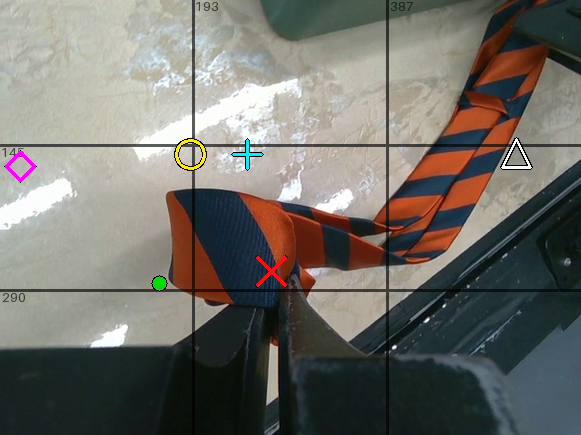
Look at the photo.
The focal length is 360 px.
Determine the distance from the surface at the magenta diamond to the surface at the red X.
7.9 inches
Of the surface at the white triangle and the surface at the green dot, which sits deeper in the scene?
the surface at the white triangle
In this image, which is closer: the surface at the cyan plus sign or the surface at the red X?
the surface at the red X
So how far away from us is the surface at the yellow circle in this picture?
10.0 inches
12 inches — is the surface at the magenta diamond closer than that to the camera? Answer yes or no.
yes
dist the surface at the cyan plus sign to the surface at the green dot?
4.5 inches
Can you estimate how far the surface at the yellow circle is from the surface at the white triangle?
12.9 inches
